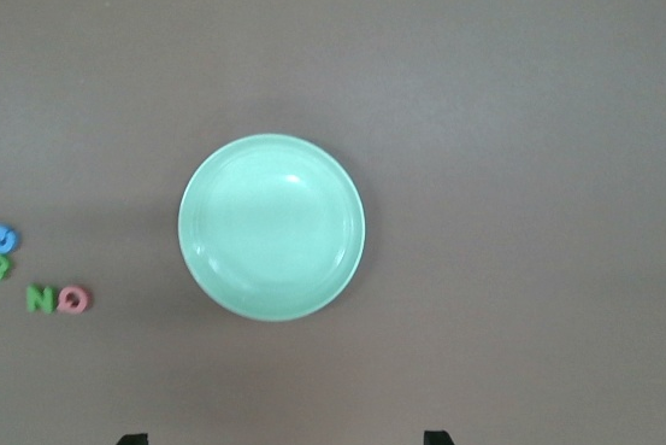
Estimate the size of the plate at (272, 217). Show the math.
Real size ≈ 20.0 cm
Edges: (271, 134), (271, 320)
Size in pixels = 320 - 134 = 186 px
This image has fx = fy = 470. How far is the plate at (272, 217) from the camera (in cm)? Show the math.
Distance = focal length * real size / size in pixels = 470 * 20.0 / 186 = 50.5 cm
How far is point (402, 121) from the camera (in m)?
0.488
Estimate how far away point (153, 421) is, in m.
0.586
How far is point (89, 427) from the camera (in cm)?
59.1
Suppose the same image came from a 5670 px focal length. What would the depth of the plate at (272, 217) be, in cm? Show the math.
Distance = focal length * real size / size in pixels = 5670 * 20.0 / 186 = 609.7 cm
